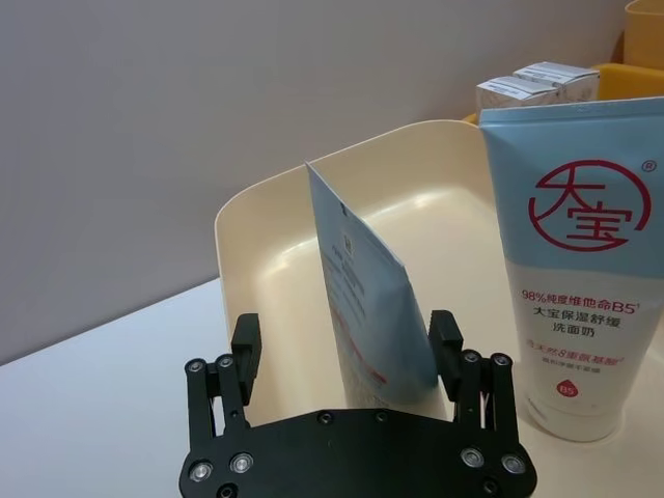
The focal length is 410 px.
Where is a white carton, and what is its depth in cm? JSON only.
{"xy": [577, 83], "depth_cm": 32.5}
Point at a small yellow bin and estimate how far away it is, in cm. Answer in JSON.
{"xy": [620, 82], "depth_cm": 39.8}
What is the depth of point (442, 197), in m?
0.421
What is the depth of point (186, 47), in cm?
31.4
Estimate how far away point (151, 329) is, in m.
0.389
